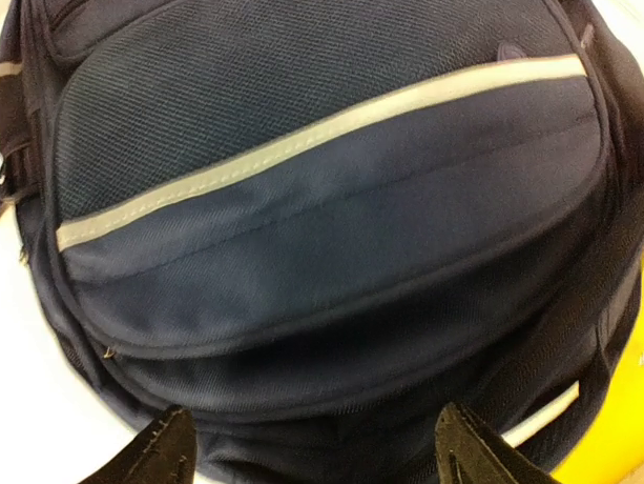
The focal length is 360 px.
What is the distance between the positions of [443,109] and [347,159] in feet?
0.124

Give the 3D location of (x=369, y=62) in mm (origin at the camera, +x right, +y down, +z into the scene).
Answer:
(16, -60, 110)

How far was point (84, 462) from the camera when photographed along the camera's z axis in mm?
178

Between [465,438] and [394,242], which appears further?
[394,242]

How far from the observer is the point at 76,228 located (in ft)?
0.399

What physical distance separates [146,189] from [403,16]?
0.111 metres

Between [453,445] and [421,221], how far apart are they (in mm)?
71

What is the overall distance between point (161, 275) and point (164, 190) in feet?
0.098

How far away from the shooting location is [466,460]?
0.230 ft

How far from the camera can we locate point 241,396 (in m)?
0.130

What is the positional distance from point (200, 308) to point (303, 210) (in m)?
0.049

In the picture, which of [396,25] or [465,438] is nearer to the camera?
[465,438]

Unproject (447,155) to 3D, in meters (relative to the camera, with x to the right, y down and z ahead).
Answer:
(0.043, -0.030, 0.117)

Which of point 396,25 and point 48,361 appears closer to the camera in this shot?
point 396,25

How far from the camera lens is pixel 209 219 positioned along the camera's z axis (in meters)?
0.118

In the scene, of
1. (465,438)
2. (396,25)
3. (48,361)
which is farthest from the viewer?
(48,361)

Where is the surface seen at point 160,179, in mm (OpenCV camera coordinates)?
(-58, -22, 119)

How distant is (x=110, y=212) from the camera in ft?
0.396

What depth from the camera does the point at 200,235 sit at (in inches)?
4.67

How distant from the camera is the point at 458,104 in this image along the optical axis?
11.3cm

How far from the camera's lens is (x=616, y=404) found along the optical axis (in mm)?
142

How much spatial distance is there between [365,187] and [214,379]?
9.1 centimetres

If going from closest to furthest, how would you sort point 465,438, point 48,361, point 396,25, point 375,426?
point 465,438, point 396,25, point 375,426, point 48,361
